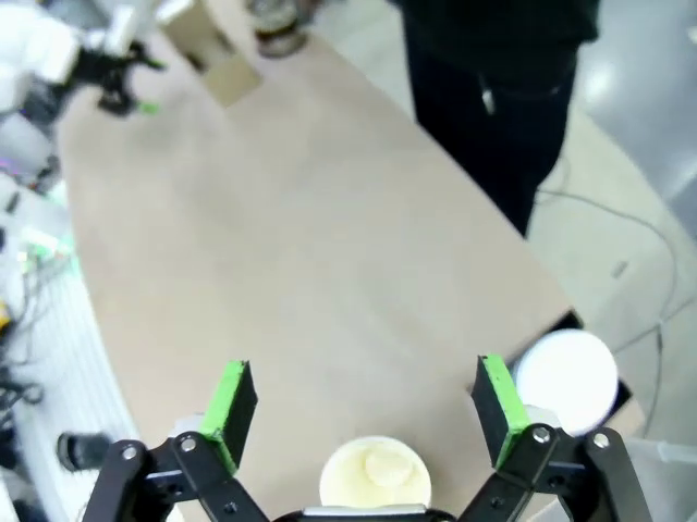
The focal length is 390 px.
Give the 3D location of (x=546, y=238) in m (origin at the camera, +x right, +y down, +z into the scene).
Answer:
(0.786, -0.129, 1.445)

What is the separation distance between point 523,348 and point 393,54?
5.984 ft

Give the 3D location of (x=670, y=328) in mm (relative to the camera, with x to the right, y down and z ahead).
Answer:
(1308, 235, 1220)

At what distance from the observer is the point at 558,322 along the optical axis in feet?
1.496

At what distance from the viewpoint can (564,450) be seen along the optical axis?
0.085 meters

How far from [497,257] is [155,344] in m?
0.498

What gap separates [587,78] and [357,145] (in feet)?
5.708

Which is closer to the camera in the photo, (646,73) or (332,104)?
(332,104)

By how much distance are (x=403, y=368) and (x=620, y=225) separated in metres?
1.457

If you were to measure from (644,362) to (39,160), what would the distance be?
10.662ft

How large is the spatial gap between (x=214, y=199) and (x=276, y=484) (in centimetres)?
42.6

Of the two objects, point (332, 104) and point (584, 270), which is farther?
point (584, 270)

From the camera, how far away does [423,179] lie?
1.791ft

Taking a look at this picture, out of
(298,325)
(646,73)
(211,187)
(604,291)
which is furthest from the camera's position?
(646,73)

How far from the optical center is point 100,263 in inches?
23.46

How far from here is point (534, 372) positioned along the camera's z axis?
11.73 inches

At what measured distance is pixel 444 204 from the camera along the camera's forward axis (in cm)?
52.9

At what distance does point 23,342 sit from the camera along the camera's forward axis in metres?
0.743

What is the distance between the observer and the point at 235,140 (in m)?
0.622

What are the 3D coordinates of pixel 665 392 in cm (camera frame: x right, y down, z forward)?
(125.2, 47.8, 115.0)

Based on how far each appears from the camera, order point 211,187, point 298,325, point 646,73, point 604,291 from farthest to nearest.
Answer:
point 646,73 → point 604,291 → point 211,187 → point 298,325

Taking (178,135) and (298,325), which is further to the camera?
(178,135)

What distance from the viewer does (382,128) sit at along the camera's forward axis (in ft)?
1.915
